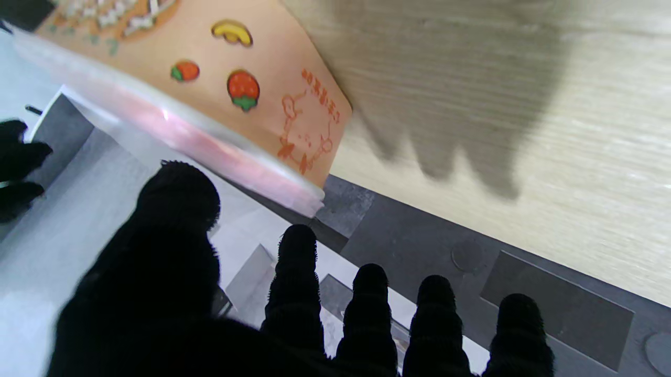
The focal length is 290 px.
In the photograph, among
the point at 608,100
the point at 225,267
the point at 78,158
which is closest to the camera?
the point at 608,100

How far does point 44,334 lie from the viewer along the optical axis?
48.2cm

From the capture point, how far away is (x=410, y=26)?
84 millimetres

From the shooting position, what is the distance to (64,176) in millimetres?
691

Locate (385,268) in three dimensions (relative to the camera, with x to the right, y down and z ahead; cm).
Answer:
(5.2, 9.3, 34.7)

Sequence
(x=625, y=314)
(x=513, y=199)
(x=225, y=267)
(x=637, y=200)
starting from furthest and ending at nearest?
(x=225, y=267) → (x=625, y=314) → (x=513, y=199) → (x=637, y=200)

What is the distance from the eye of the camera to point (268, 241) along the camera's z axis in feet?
1.359

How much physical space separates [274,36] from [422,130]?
0.256 feet

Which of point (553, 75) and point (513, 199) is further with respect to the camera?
point (513, 199)

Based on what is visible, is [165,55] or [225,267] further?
[225,267]

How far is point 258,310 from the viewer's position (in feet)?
1.276

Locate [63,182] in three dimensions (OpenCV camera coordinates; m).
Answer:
(-0.673, -0.022, 0.680)

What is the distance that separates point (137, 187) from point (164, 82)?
0.598 m

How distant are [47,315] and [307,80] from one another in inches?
27.26

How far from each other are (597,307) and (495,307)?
3.48 inches

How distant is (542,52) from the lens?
0.241ft

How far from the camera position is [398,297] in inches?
12.92

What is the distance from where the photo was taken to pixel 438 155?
16.0 centimetres

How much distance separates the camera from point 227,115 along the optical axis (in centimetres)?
9.6

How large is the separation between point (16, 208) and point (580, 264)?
1.319 ft

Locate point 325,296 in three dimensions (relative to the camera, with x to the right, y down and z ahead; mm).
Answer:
(-20, 131, 358)

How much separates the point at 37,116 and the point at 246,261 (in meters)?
0.791

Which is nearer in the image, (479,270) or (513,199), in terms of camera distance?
(513,199)
